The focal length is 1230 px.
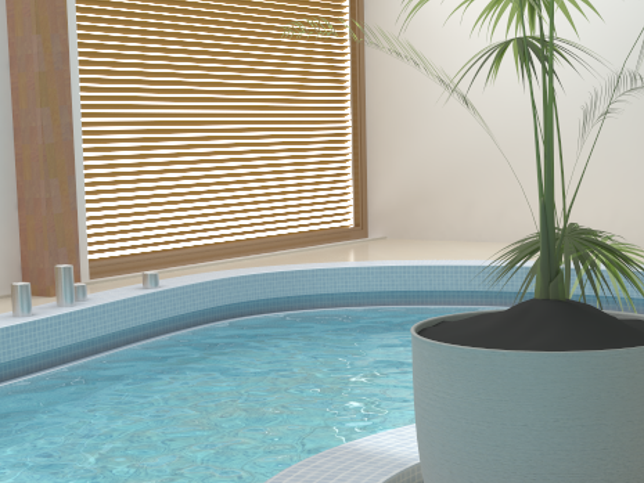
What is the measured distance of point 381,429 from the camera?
5.70m

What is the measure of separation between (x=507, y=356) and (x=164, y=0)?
8.66 m

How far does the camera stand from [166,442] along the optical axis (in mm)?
5569

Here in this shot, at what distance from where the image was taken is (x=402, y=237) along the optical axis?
1290cm

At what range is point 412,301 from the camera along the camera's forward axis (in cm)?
979

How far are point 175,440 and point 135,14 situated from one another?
18.9ft

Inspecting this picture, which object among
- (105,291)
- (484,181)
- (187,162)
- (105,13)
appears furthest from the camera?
(484,181)

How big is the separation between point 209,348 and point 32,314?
4.02ft

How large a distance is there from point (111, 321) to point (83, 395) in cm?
132

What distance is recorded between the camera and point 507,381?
267cm

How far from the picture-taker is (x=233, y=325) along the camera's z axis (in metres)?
8.95

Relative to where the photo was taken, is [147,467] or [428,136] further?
[428,136]

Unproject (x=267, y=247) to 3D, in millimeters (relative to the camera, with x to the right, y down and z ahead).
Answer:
(-513, 56, 11716)

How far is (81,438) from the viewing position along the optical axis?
5686 mm

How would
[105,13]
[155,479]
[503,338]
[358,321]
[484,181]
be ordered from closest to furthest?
[503,338]
[155,479]
[358,321]
[105,13]
[484,181]

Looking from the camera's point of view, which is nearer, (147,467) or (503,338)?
(503,338)

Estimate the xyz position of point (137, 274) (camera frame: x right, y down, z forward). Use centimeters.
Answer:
(-148, 27, 993)

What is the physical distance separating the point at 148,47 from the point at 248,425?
553 cm

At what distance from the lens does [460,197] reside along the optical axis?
12.5 m

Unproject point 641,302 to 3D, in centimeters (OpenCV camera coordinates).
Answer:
(237, 45, 904)

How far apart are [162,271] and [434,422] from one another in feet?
24.6

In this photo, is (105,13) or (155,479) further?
(105,13)

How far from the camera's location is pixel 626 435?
2.68m
